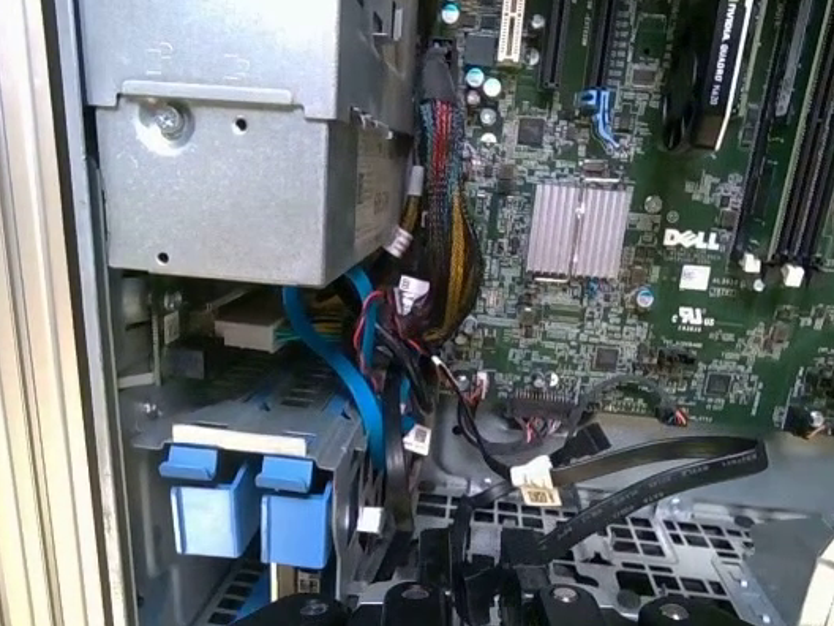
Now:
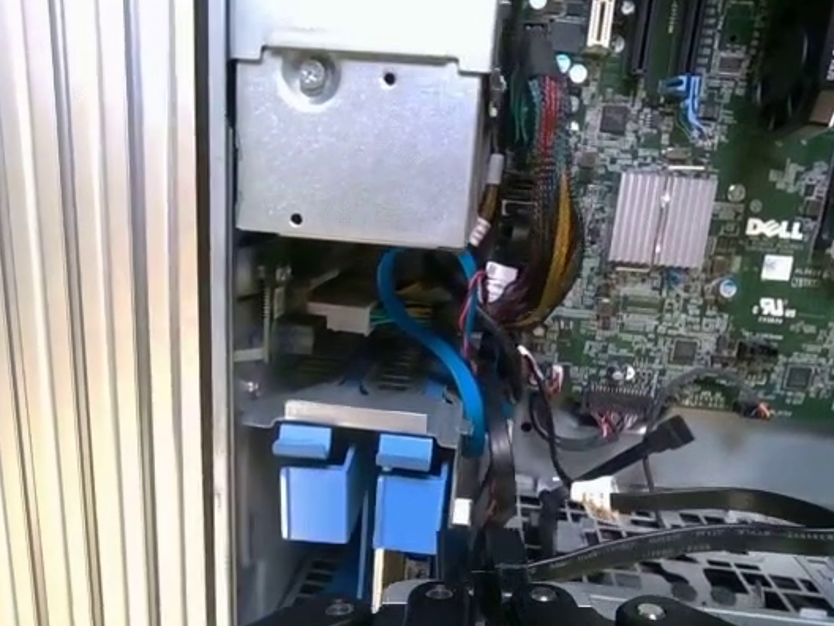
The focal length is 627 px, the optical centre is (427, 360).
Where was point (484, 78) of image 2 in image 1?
[330, 123]
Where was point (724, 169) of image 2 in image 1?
[640, 181]
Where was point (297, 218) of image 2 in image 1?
[164, 257]
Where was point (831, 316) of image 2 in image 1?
[749, 325]
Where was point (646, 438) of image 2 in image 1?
[567, 443]
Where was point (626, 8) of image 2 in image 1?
[536, 22]
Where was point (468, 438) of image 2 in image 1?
[363, 453]
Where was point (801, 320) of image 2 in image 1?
[720, 328]
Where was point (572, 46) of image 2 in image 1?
[486, 60]
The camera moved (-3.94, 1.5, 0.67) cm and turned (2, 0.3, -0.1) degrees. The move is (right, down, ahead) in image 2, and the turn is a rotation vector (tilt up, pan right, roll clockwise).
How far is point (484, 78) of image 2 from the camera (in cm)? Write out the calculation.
Match in image 1: (330, 123)
Lens distortion: small
With the camera's turn undone = (330, 123) rotated by (-2, -0.3, 0.1) degrees = (328, 147)
Disparity in x = 328 - 484 = -156 px
Pixels from centre = 328 - 427 = -99 px
Depth = (focal length * move right - pixels from centre * move ahead) / disparity = (627 * (-3.94) - (-99) * 0.67) / (-156) = (-2470.38 - (-66.33)) / (-156) = -2404.05 / (-156) = 15.4 cm
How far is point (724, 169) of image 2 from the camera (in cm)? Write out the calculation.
Match in image 1: (640, 181)
Lens distortion: small
With the camera's turn undone = (640, 181) rotated by (-2, -0.3, 0.1) degrees = (635, 205)
Disparity in x = 635 - 724 = -89 px
Pixels from centre = 635 - 427 = 208 px
Depth = (focal length * move right - pixels from centre * move ahead) / disparity = (627 * (-3.94) - 208 * 0.67) / (-89) = (-2470.38 - 139.36) / (-89) = -2609.74 / (-89) = 29.3 cm
